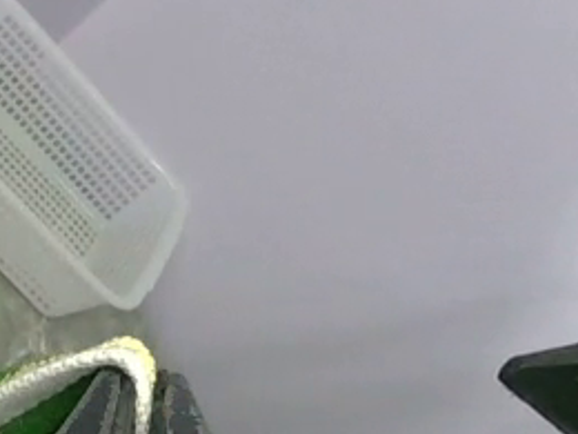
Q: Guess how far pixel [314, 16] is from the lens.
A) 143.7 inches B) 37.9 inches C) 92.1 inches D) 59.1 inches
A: B)
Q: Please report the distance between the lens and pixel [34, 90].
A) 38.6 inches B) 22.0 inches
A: A)
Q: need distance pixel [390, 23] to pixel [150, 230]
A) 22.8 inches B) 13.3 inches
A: B)
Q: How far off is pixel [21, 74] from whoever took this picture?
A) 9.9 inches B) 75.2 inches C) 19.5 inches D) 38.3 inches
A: D)
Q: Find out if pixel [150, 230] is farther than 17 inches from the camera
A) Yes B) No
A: A)
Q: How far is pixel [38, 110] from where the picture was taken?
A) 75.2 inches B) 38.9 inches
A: B)
